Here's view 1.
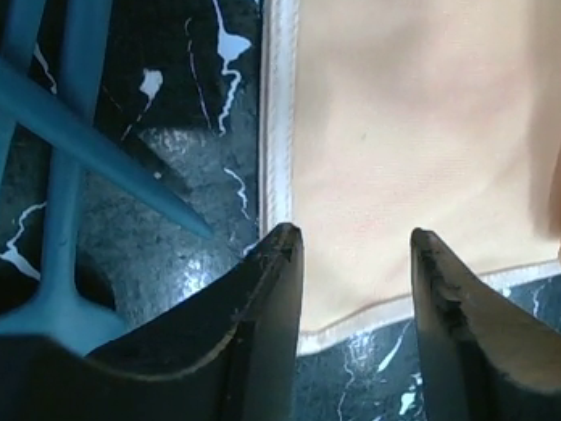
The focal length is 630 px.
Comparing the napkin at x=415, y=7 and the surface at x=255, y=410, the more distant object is the napkin at x=415, y=7.
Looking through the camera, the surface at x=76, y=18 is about 13 centimeters away.
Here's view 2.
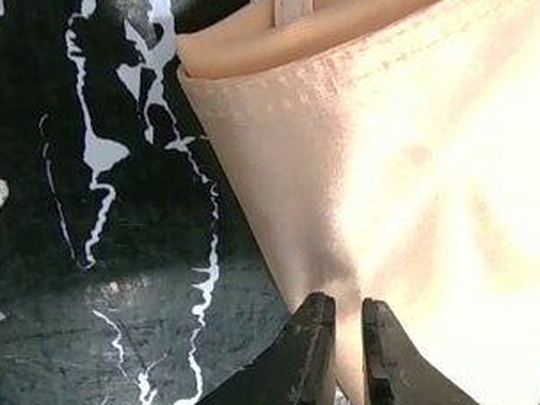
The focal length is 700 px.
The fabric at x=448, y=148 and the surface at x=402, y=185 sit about 1 centimeter from each other.
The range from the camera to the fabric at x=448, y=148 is 13 centimeters.
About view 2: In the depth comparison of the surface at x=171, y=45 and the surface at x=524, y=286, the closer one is the surface at x=171, y=45.
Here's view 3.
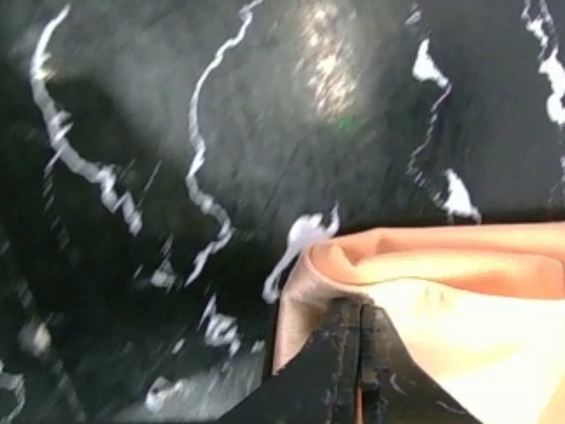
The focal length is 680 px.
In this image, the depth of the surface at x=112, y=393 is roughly 14 centimeters.
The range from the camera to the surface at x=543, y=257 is 17 centimeters.
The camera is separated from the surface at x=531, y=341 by 17 centimeters.
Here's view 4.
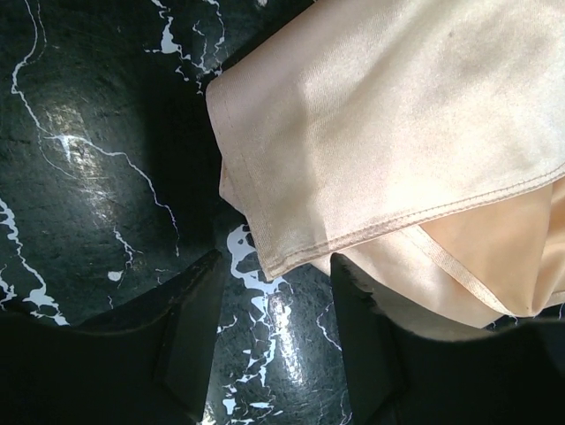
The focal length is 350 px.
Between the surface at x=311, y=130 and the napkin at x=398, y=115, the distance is 4 centimeters.
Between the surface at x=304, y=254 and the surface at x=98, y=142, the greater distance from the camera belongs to the surface at x=304, y=254.
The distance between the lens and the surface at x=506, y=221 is 18 centimeters.
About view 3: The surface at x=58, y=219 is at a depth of 13 centimeters.
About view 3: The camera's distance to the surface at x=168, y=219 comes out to 13 centimeters.
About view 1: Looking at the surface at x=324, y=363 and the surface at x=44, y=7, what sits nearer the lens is the surface at x=44, y=7.
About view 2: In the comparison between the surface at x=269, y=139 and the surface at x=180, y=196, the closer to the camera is the surface at x=269, y=139.
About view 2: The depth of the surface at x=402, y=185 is 14 centimeters.
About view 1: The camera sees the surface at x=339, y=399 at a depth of 26 centimeters.
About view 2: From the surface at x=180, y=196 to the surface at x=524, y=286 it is 8 centimeters.
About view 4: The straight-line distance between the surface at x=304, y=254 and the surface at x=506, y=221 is 11 centimeters.
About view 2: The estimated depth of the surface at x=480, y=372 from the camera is 17 centimeters.
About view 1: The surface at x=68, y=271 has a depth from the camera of 16 centimeters.
